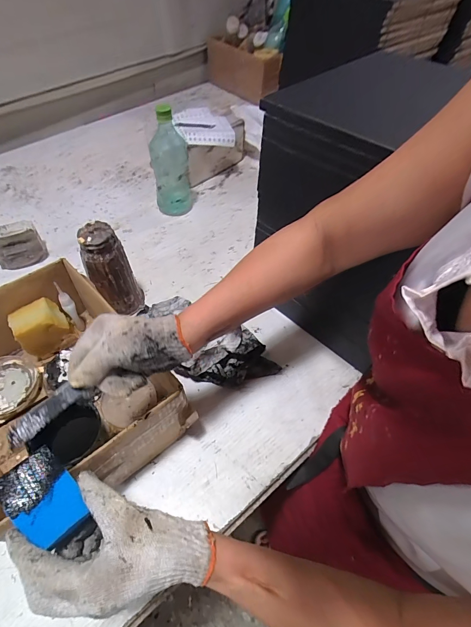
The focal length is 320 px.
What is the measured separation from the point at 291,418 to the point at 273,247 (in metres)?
0.257

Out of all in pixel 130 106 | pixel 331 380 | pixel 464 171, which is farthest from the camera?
pixel 130 106

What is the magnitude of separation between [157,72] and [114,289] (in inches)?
41.99

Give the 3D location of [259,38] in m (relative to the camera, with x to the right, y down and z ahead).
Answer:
(0.064, -0.843, 1.202)

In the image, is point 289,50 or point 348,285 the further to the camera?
point 289,50

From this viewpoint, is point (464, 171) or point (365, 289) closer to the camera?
point (464, 171)

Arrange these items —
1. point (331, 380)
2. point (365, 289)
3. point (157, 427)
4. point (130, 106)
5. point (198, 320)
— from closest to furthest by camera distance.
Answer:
1. point (198, 320)
2. point (157, 427)
3. point (365, 289)
4. point (331, 380)
5. point (130, 106)

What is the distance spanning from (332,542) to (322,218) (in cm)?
41.1

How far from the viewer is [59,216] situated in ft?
2.613

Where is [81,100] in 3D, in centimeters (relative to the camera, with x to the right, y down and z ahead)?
(-50.1, -65.6, 112.3)

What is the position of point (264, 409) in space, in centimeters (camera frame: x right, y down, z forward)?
(4.3, 15.5, 48.4)

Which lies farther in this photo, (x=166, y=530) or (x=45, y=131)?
(x=45, y=131)

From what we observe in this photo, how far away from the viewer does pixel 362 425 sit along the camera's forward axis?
299mm

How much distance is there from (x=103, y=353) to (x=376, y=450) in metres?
0.247

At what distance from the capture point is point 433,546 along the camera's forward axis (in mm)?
182

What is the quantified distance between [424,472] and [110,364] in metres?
0.256

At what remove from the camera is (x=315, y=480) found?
1.464 ft

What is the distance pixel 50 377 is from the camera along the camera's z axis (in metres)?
0.463

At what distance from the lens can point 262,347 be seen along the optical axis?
55.0 cm

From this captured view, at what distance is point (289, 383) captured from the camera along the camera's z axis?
1.703ft

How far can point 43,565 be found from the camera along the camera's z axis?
18.9cm

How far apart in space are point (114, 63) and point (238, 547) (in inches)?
55.04

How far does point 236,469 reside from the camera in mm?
423
